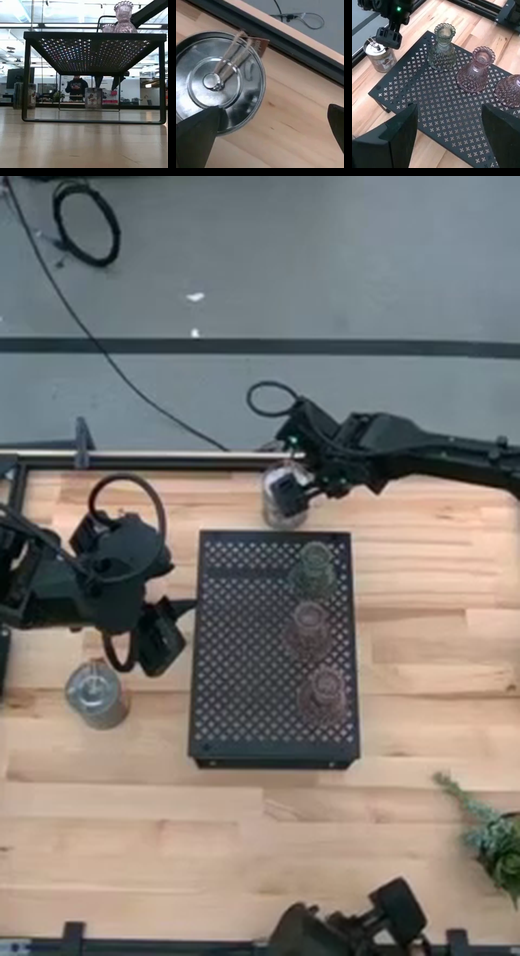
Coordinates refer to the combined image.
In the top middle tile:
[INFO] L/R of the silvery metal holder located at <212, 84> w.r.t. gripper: left
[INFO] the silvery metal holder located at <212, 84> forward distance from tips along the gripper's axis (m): 0.005
